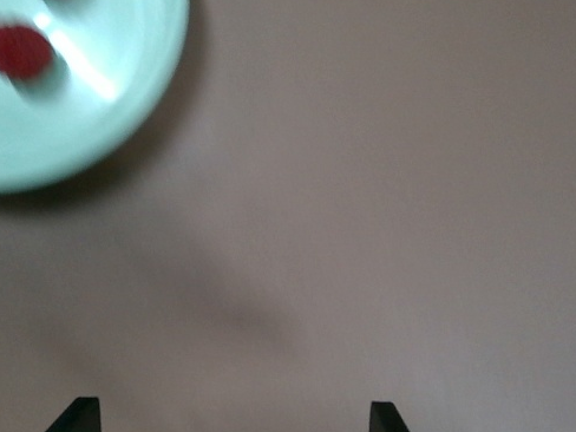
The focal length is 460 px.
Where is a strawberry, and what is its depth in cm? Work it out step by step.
Position in the image: (20, 53)
Opposite edges: (20, 25), (20, 79)
Apparent span = 79 - 25 = 54 px
Actual span ≈ 2.8 cm
Depth = focal length * actual span / apparent span = 460 * 2.8 / 54 = 23.9 cm
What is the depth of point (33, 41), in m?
0.238
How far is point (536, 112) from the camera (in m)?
0.253
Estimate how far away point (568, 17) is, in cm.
25.7
